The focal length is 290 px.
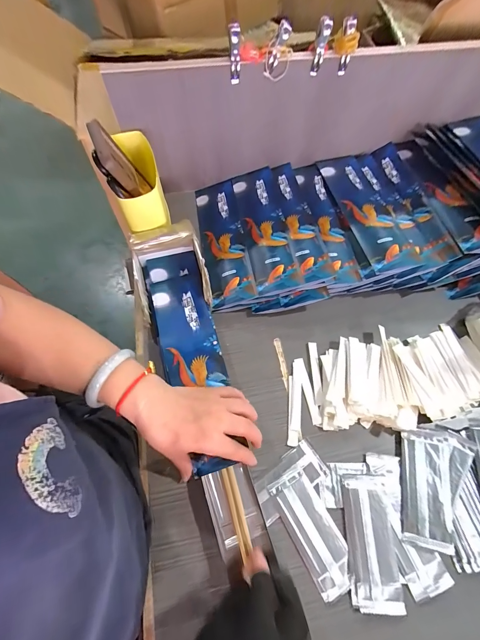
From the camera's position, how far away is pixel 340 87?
1.479 feet

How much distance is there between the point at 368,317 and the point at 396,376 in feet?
0.354

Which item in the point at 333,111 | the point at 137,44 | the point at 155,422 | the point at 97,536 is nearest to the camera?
the point at 97,536

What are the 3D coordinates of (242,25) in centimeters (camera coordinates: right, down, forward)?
(0.9, -84.9, 82.5)

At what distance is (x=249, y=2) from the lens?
2.444 feet

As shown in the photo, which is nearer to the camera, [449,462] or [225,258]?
[449,462]

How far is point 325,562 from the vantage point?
31.3cm

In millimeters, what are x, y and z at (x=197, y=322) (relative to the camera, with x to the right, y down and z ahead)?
(-62, 4, 415)

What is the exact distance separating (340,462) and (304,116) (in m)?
0.546

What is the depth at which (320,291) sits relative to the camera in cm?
43.1

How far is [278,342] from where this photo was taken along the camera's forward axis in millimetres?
432

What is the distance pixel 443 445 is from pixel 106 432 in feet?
1.393

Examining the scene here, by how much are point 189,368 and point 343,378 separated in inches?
8.21

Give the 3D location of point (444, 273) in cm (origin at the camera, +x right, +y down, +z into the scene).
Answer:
(31.2, -7.0, 43.7)

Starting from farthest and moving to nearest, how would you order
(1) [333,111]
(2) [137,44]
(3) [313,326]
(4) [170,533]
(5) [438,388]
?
(2) [137,44], (1) [333,111], (3) [313,326], (5) [438,388], (4) [170,533]

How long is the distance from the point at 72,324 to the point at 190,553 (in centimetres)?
28.3

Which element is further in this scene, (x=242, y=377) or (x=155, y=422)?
(x=242, y=377)

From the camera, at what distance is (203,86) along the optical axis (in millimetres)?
446

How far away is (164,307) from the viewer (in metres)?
0.430

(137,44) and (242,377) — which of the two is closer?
(242,377)

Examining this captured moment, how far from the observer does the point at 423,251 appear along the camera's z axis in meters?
0.436

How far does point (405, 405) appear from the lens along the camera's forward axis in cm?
36.6

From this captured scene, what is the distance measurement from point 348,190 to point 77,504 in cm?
56.6
